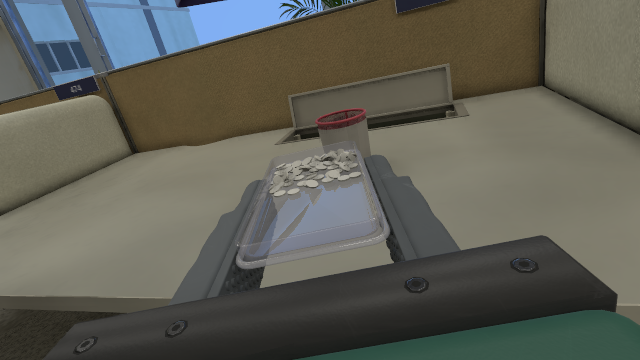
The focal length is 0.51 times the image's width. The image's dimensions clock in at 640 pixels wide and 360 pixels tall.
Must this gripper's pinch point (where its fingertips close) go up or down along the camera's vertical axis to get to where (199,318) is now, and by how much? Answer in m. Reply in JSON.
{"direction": "down", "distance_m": 0.025}

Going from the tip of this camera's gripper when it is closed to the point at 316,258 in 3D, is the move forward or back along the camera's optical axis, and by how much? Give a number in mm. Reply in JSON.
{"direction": "forward", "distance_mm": 186}

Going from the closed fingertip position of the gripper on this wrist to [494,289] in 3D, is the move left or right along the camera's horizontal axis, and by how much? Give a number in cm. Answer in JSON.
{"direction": "right", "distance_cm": 3.2}

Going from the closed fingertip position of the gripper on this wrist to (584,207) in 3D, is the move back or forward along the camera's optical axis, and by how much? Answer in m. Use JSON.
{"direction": "forward", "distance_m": 0.162}

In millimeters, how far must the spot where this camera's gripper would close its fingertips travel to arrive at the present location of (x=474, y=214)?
266

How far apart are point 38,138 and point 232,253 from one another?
115.6 centimetres

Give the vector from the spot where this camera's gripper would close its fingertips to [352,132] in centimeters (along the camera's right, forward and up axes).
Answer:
(5.3, 35.4, 8.1)

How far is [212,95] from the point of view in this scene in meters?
1.10

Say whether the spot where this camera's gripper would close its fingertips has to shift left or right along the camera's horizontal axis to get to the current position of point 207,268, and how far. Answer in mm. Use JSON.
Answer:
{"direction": "left", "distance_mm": 36}

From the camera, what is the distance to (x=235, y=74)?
1047mm

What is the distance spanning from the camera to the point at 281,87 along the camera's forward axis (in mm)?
1026

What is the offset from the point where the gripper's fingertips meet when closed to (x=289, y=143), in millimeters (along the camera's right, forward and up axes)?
(-80, 693, 100)

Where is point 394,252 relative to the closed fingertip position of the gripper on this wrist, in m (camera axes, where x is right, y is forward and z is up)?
(0.025, -0.075, -0.020)

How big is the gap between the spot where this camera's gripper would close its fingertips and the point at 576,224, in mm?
290

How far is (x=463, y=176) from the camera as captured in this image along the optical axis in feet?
1.56

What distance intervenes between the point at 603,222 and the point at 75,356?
1.338 feet

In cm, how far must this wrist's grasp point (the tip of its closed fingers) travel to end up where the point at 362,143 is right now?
38.2

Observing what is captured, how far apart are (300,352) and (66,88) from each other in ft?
5.05

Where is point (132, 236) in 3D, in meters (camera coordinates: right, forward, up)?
(-0.306, 0.545, -0.092)

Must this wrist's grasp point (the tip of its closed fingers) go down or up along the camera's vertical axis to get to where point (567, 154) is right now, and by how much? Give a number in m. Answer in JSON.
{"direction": "up", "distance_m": 0.040}
